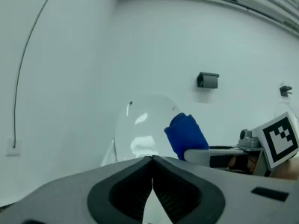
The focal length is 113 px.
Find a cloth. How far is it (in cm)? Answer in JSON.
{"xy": [186, 133], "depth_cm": 19.4}
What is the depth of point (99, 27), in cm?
108.8
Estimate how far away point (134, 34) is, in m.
1.175
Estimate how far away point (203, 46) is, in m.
1.064
